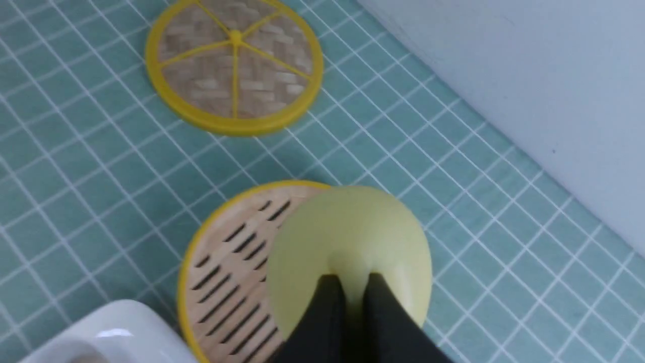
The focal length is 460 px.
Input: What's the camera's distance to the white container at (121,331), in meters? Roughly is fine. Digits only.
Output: 0.45
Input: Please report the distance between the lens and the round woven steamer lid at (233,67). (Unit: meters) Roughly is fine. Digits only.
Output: 0.58
